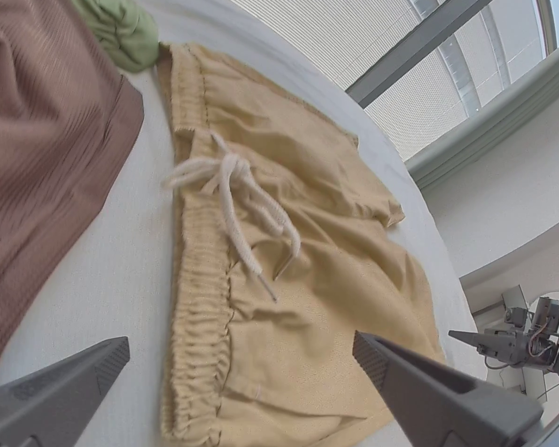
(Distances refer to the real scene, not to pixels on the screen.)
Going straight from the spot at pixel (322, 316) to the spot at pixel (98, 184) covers 180 mm.
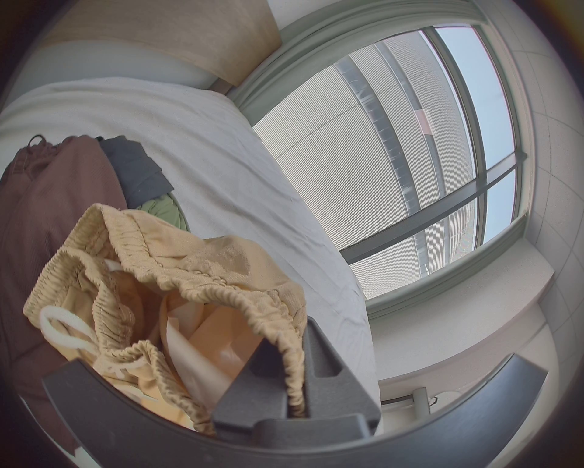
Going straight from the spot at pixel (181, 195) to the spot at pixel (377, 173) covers 1258 mm.
